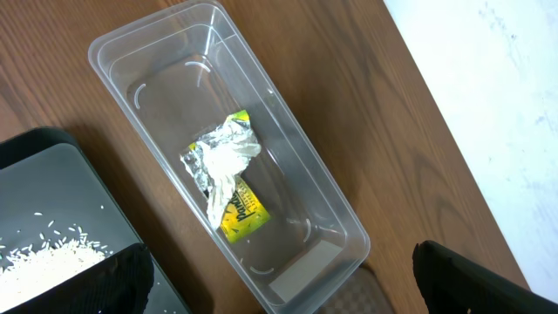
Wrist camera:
the spot at pixel (314,95)-the spot at pixel (125,34) closer to camera ... the spot at pixel (125,34)
greater camera distance (the spot at pixel (222,274), the spot at pixel (452,123)) ... the spot at pixel (452,123)
camera-to-spot at pixel (331,46) distance ... 444 mm
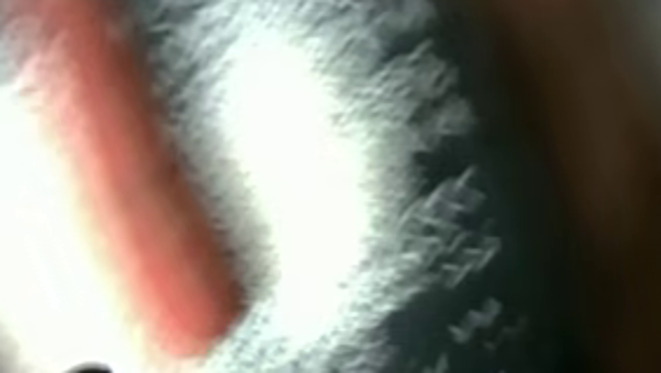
camera-to-spot at pixel (202,268) distance ... 260 mm
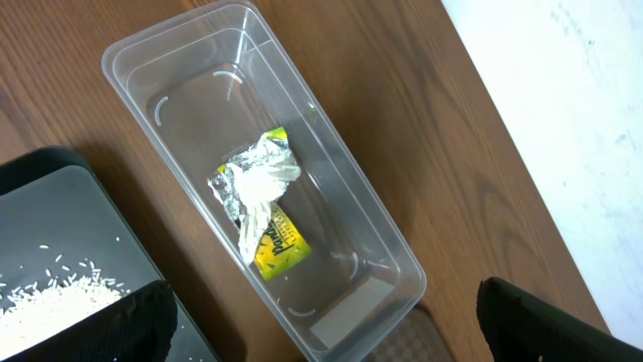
camera-to-spot at pixel (35,78) distance ... 298 mm
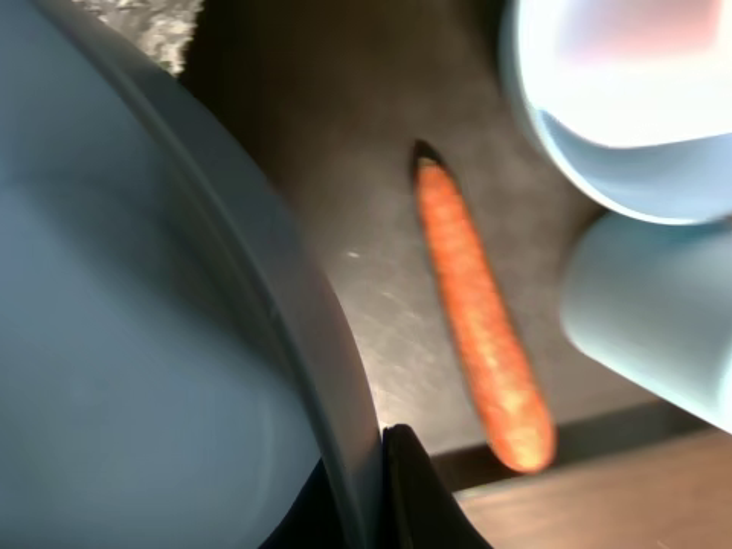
camera-to-spot at pixel (468,453) distance ... 228 mm
